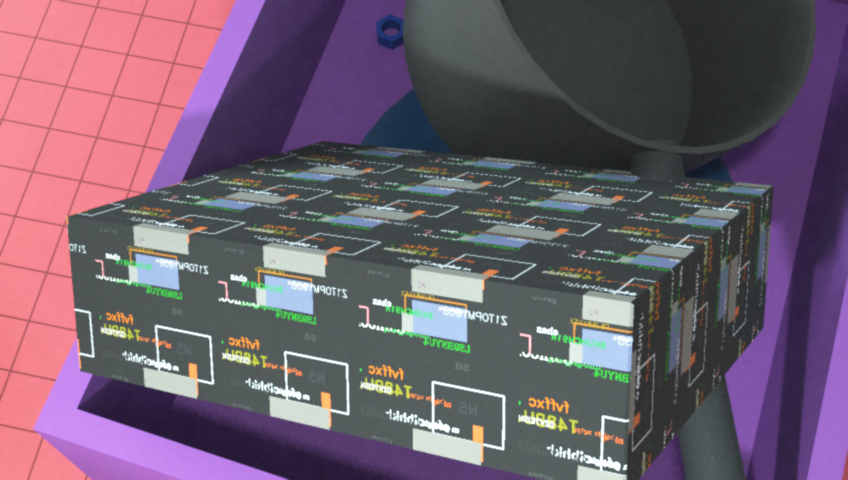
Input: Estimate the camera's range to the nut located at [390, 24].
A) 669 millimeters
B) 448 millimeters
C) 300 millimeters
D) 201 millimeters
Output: A
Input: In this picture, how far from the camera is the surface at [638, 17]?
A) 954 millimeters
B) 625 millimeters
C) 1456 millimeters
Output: B
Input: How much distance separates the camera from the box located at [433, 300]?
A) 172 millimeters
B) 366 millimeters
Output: B
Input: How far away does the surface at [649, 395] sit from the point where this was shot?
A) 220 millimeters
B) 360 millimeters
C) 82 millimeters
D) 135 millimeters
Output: B
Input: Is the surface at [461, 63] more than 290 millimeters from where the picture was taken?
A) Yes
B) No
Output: A
